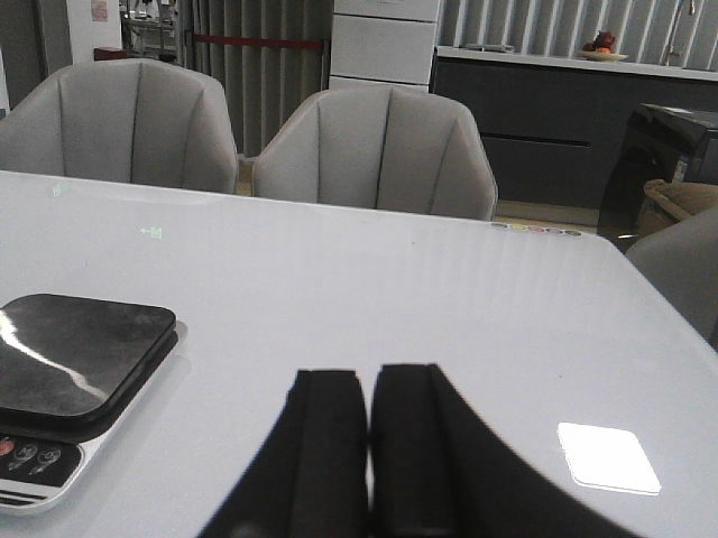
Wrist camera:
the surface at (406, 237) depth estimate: 774 mm
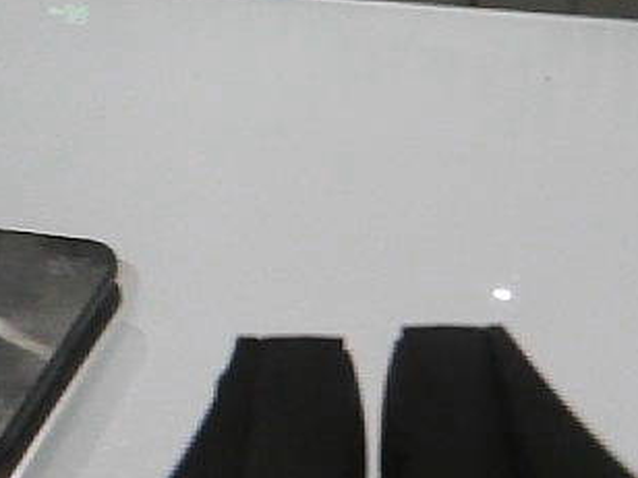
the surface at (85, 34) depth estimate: 789 mm
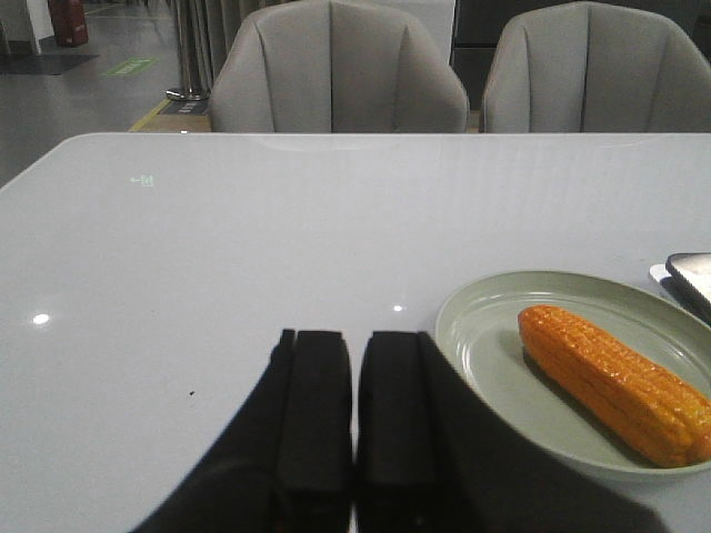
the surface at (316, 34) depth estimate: 1083 mm
